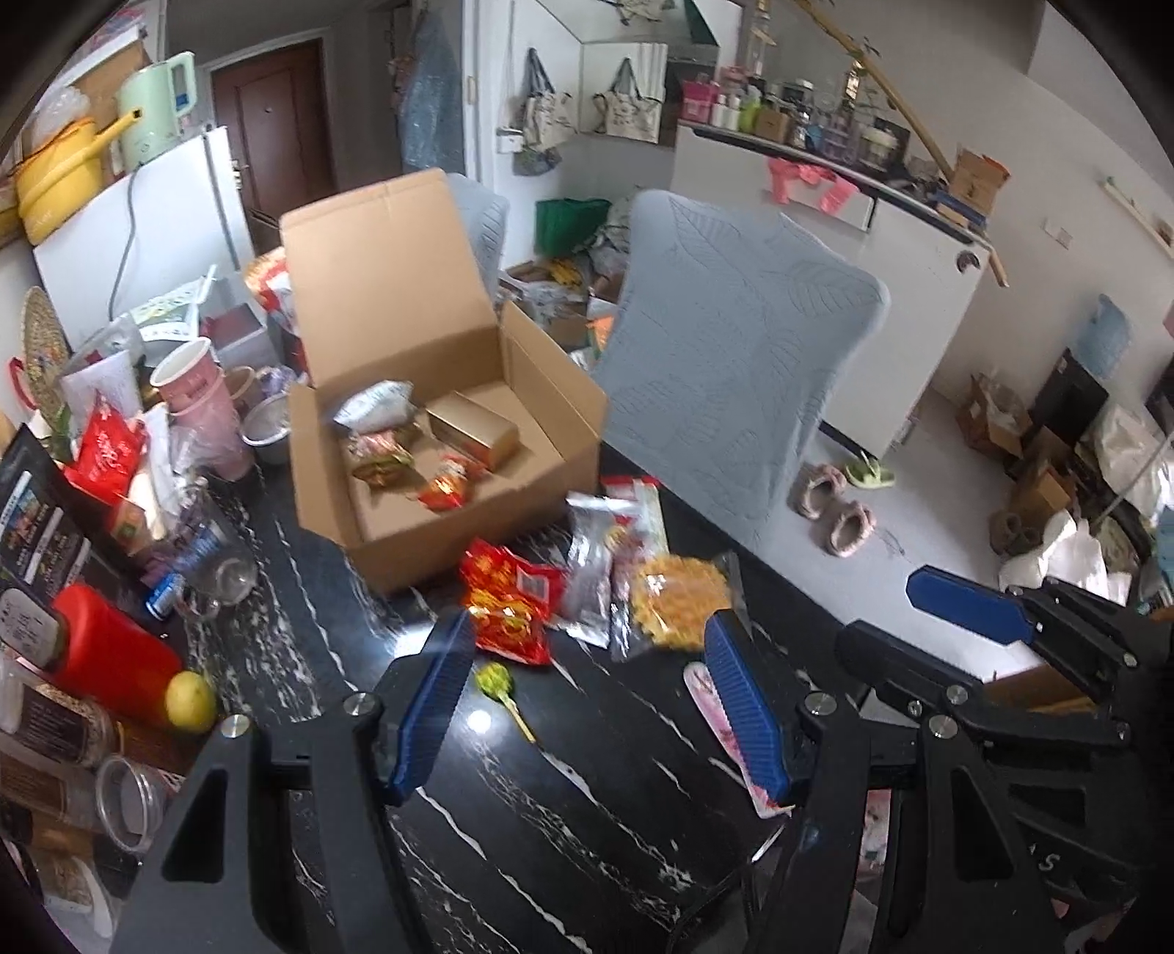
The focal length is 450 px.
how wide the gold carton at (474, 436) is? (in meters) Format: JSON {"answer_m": 0.053}
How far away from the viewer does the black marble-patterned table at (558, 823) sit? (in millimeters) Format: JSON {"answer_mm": 269}
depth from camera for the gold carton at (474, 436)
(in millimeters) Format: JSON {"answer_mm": 444}
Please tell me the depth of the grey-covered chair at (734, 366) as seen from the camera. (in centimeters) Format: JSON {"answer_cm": 66.1}
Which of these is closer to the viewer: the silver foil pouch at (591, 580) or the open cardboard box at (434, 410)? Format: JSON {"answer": "silver foil pouch"}
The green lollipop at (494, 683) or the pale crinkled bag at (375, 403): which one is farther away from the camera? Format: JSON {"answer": "pale crinkled bag"}
